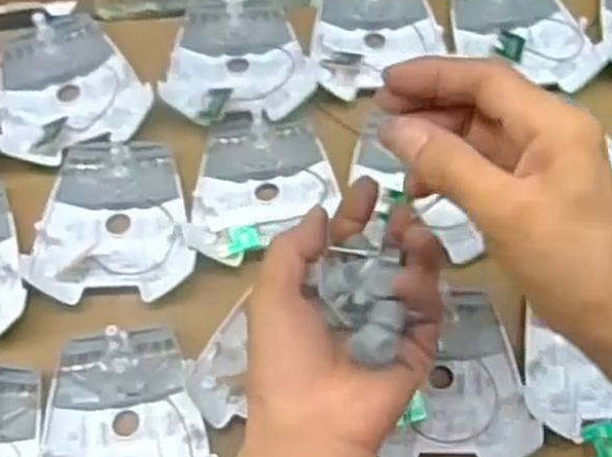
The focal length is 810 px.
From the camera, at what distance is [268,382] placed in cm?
36.8

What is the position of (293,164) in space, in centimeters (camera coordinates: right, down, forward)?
(-0.8, -4.2, 53.6)

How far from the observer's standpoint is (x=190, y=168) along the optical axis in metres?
0.528

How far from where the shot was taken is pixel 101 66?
0.564 meters

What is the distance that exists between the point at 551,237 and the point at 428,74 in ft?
0.313

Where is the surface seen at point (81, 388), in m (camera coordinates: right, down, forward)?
(-0.131, 0.094, 0.472)

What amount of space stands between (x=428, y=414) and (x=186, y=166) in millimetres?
220

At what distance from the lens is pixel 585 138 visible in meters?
0.314

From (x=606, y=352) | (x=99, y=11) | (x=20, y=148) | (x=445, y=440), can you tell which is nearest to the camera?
(x=606, y=352)

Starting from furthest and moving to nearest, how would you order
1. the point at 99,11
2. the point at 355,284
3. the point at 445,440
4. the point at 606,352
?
the point at 99,11
the point at 445,440
the point at 355,284
the point at 606,352

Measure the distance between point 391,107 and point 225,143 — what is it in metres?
0.184

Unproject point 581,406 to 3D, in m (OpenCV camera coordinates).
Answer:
(0.162, 0.104, 0.466)

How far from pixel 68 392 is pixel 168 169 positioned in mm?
154

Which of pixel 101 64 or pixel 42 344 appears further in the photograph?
pixel 101 64

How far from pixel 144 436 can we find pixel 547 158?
282mm

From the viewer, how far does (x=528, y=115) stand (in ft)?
1.068

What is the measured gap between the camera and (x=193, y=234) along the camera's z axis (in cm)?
50.0

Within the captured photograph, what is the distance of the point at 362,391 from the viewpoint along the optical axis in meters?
0.369

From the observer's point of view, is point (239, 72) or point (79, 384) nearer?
point (79, 384)

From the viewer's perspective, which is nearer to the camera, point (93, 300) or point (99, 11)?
point (93, 300)

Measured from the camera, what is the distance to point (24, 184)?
20.84 inches

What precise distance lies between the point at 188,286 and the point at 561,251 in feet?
0.836

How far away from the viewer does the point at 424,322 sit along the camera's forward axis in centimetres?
38.6
